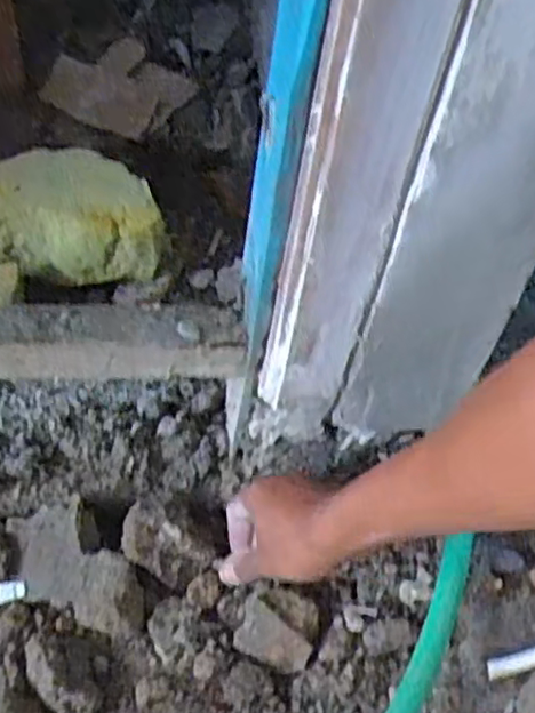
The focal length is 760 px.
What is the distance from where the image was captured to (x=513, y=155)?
375 millimetres

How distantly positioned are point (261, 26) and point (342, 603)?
689 millimetres

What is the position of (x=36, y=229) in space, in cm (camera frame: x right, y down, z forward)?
(-20.9, -11.4, 68.7)

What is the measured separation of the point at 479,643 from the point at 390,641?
6.2 centimetres

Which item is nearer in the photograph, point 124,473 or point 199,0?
point 124,473

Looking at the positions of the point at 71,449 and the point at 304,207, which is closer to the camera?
the point at 304,207

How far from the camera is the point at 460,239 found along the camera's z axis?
413mm

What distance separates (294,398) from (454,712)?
0.784ft

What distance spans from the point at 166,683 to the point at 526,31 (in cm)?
44.0

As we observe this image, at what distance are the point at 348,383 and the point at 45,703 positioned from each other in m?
0.291

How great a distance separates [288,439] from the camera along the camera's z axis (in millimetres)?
547

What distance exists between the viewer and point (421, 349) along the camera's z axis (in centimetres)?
47.5

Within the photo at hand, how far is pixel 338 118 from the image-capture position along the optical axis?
1.152ft

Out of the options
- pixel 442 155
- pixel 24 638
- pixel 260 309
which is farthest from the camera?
pixel 24 638

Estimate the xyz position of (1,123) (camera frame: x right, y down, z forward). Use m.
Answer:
(-0.282, -0.245, 0.814)

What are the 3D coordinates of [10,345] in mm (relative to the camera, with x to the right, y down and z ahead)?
(-158, -6, 463)

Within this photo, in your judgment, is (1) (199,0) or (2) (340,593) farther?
(1) (199,0)

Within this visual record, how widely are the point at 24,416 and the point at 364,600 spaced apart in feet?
0.960

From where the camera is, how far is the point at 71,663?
0.503m

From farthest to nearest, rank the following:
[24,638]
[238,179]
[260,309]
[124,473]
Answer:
1. [238,179]
2. [124,473]
3. [24,638]
4. [260,309]

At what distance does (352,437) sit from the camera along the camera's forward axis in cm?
55.4

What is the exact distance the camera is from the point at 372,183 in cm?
38.0

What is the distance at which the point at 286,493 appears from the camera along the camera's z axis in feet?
1.596
